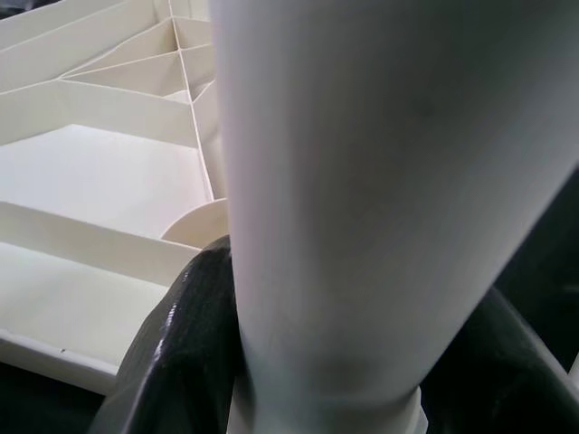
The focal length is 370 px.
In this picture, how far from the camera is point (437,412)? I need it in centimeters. It's about 6.1 centimeters away.
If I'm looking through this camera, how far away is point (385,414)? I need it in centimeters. Somewhere near 6.1 centimeters.
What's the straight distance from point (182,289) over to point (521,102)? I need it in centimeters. ~5.6 centimeters
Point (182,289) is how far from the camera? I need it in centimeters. That's 6.2 centimeters.
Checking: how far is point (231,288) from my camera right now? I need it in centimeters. Somewhere near 6.3 centimeters.
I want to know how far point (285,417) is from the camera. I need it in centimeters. About 6.3 centimeters from the camera.
